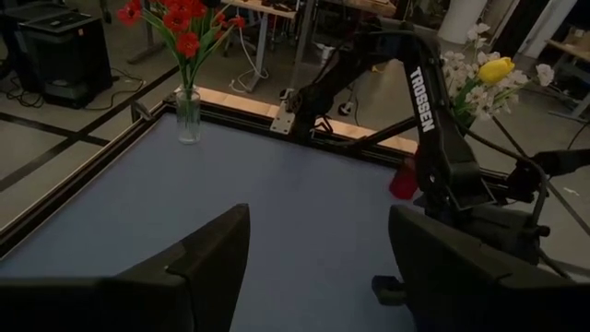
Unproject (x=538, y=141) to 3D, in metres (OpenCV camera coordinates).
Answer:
(2.625, -0.293, 3.203)

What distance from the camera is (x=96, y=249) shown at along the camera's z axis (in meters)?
0.449

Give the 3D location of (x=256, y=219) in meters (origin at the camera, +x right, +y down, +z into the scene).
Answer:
(-0.075, 0.096, 0.558)

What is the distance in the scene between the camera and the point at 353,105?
119.55 inches

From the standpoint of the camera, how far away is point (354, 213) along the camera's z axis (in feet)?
2.048

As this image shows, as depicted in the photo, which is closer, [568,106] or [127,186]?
[127,186]

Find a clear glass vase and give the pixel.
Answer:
(189, 114)

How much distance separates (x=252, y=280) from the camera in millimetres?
460

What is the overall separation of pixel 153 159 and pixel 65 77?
2.038 meters

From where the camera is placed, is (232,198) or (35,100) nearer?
(232,198)

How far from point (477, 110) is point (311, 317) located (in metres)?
0.432

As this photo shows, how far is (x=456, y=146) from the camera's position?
15.43 inches

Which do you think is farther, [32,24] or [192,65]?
[32,24]

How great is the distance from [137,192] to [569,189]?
3.373m

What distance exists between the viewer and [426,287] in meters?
0.083

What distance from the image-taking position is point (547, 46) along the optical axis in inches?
173.68

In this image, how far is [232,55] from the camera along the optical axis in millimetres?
3540

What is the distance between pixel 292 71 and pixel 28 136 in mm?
2409
